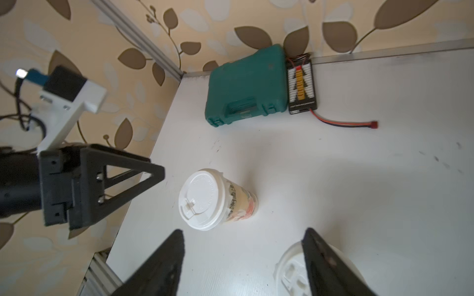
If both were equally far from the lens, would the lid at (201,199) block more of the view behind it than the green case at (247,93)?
no
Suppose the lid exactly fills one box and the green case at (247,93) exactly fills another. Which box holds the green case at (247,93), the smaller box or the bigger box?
the bigger box
